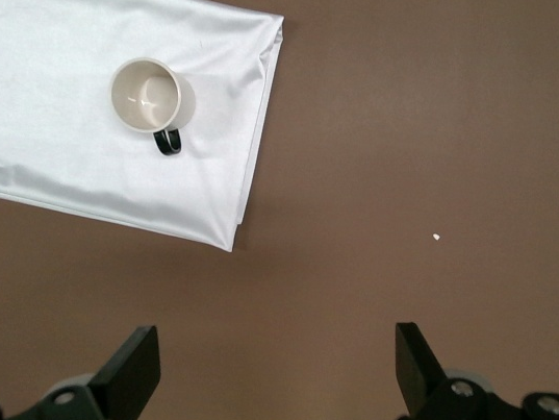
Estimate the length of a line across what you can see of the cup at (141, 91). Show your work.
True span ≈ 11.1 cm
Opposite edges: (115, 72), (185, 124)
Apparent span = √((185 − 115)² + (124 − 72)²) = 87 px
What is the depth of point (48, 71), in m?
0.595
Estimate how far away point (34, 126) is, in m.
0.600
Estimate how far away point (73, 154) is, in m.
0.603
